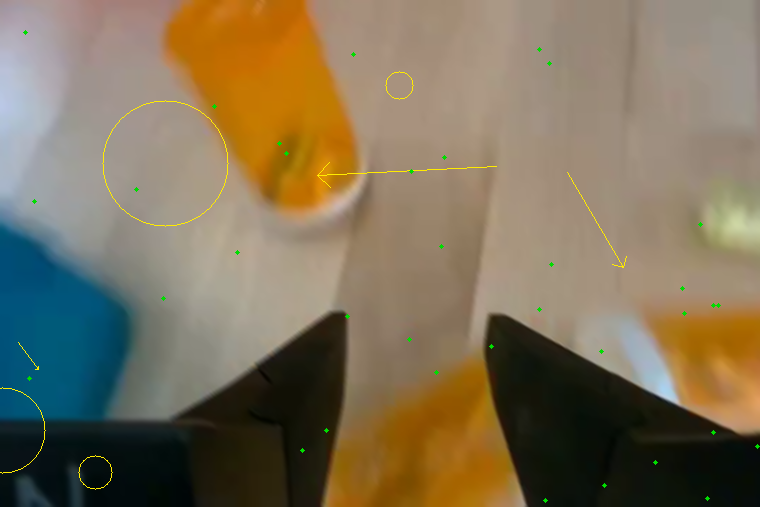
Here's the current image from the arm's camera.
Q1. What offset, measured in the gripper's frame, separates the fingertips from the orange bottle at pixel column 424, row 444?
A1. 0.4 centimetres to the right; 4.6 centimetres down; 1.5 centimetres forward

